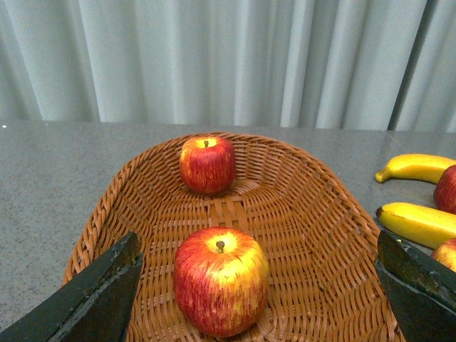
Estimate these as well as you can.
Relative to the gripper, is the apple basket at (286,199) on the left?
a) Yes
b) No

b

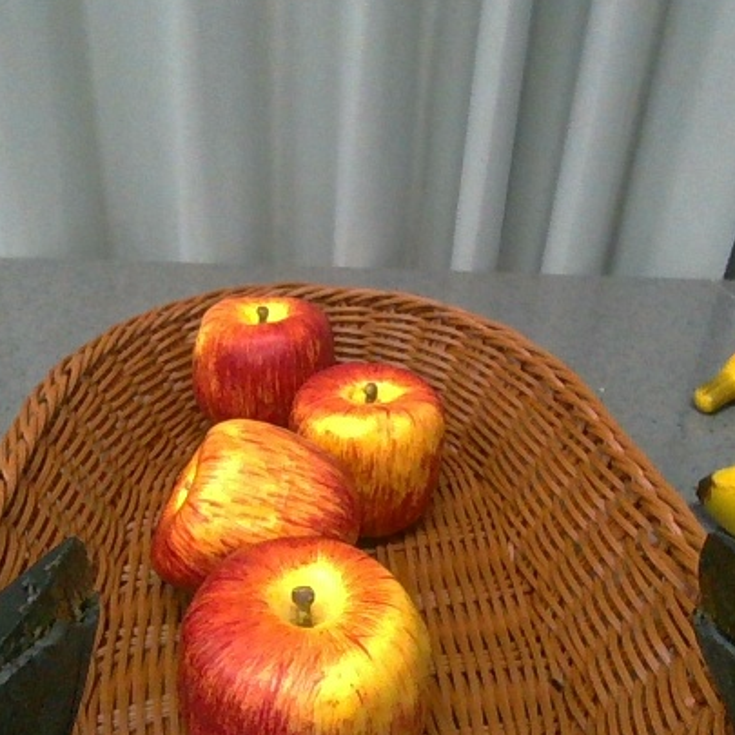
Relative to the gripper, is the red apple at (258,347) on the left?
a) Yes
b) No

a

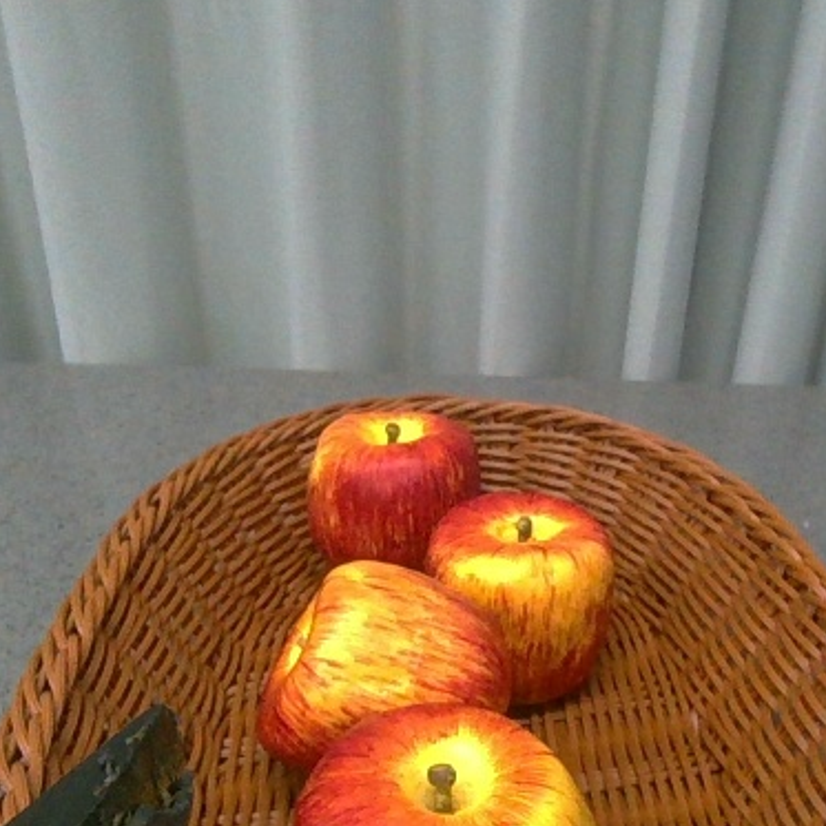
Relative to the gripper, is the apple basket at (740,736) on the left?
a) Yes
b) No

b

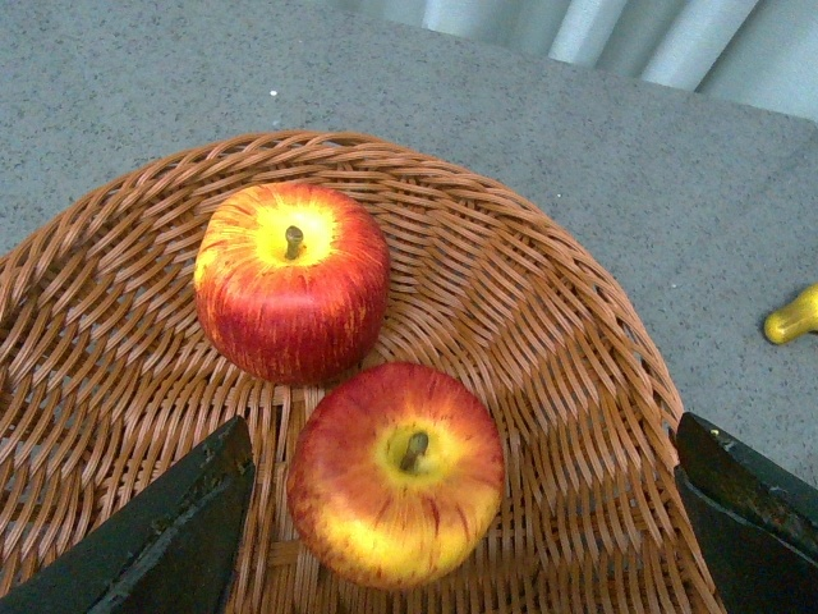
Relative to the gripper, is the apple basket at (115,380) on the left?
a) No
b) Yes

b

